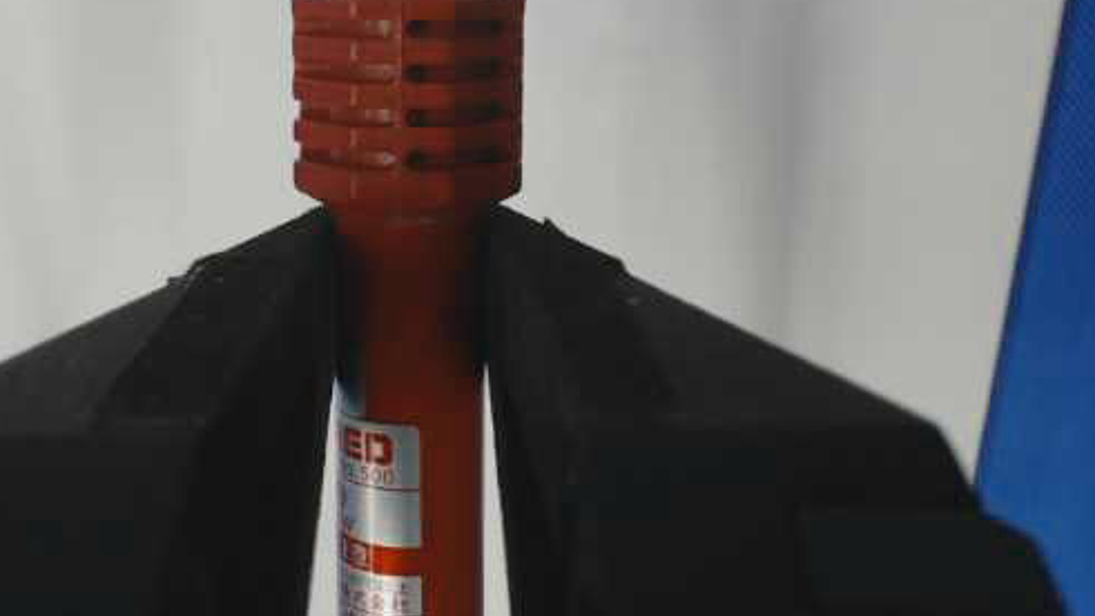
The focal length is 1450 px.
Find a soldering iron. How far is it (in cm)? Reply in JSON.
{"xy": [402, 300], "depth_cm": 14.9}
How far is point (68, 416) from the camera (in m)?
0.08
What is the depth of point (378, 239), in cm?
14.9
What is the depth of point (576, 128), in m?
0.25
